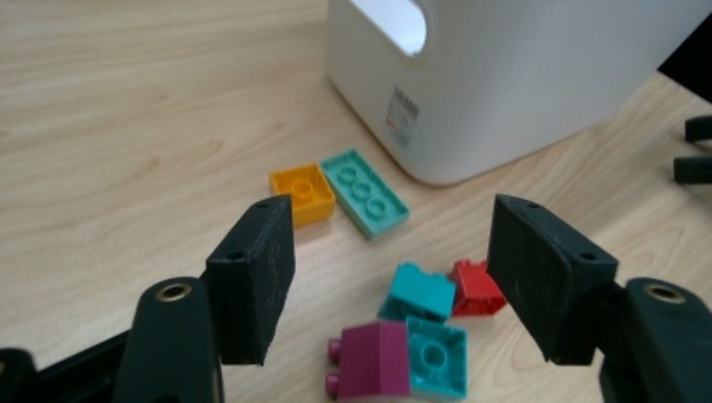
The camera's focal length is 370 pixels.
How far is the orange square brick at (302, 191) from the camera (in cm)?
23.4
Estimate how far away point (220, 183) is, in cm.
23.9
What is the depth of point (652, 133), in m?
0.36
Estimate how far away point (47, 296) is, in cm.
18.1
